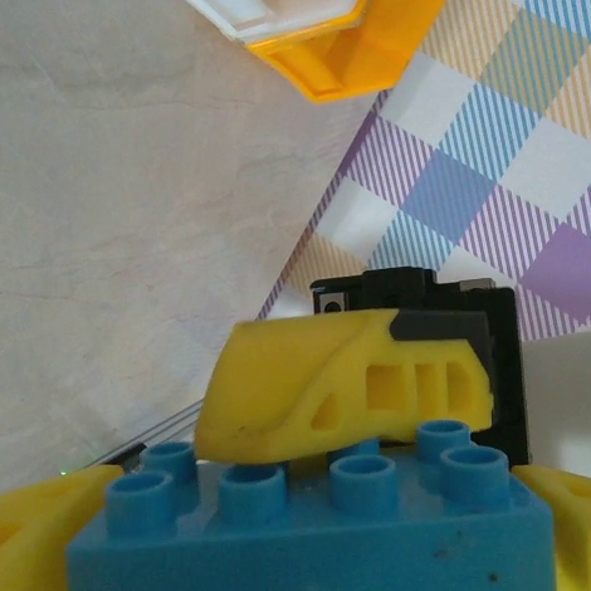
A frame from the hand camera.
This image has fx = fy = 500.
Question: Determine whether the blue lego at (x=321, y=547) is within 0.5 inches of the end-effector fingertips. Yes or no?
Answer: no

